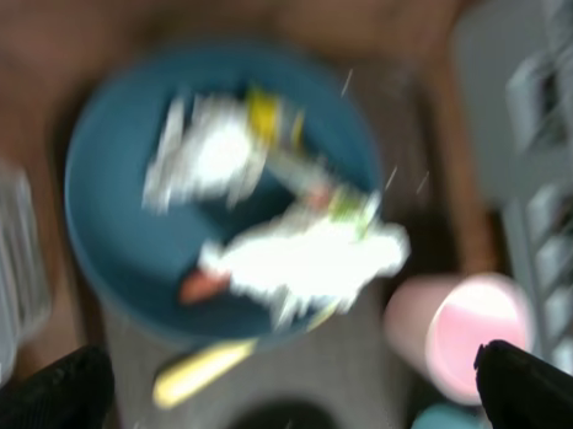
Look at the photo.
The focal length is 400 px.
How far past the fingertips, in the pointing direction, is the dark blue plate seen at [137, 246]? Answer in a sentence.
The approach depth from the fingertips to the dark blue plate seen at [137, 246] is about 18.2 cm.
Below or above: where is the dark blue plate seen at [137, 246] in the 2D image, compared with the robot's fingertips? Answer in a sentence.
In the 2D image, the dark blue plate seen at [137, 246] is above the robot's fingertips.
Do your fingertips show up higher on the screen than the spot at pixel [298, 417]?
Yes.
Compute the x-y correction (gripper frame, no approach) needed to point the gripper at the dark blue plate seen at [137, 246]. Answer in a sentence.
Aligning the claw with the dark blue plate seen at [137, 246] in the gripper's frame takes 11.3 cm to the left and 7.2 cm down.
